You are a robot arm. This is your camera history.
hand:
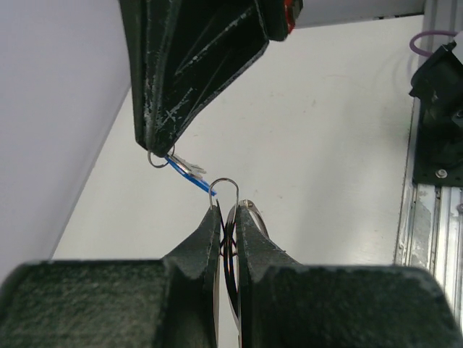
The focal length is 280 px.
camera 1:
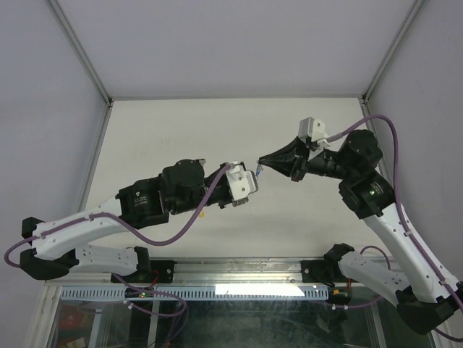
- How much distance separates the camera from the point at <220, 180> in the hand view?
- I'd say 56.2 centimeters.
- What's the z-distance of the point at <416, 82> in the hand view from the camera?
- It's 37.2 centimeters away.
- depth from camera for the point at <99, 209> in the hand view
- Estimated at 67.6 centimeters.
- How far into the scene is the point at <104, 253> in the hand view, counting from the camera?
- About 61.9 centimeters.
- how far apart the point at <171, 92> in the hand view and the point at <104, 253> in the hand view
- roughly 59.3 centimeters
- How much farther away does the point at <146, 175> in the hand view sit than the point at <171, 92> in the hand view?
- About 53.2 centimeters further away.
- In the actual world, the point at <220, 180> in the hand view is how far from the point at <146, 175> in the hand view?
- Close to 20.1 centimeters.
